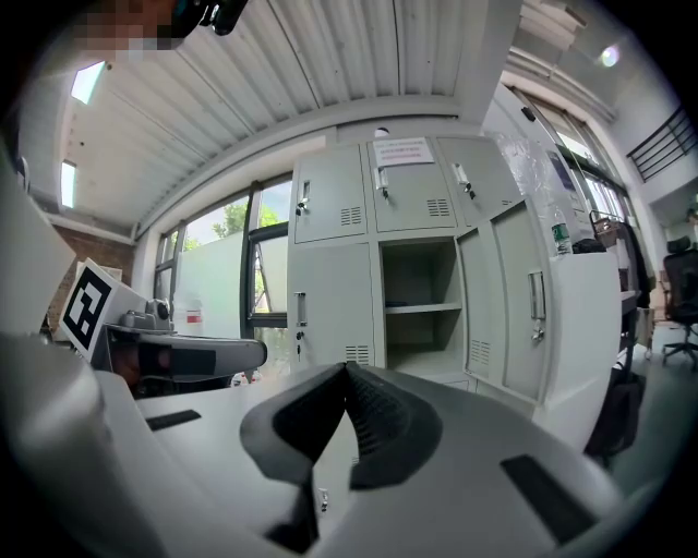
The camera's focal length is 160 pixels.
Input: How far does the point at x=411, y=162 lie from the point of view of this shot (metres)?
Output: roughly 0.504 m
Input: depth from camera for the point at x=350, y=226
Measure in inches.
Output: roughly 20.7 in
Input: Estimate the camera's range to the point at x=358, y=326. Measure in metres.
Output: roughly 0.480 m
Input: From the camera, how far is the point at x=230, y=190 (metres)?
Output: roughly 1.563 m
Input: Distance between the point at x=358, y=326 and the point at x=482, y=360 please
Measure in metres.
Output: roughly 0.366 m
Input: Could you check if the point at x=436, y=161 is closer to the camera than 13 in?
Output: no
